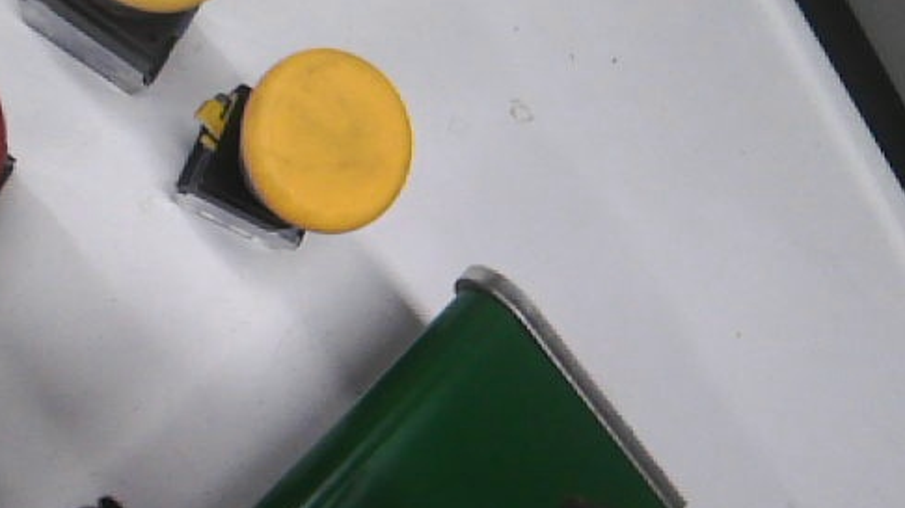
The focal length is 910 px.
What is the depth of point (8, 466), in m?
0.241
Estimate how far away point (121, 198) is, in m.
0.248
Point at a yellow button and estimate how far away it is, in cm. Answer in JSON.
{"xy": [326, 127], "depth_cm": 19.0}
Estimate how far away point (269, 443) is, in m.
0.266
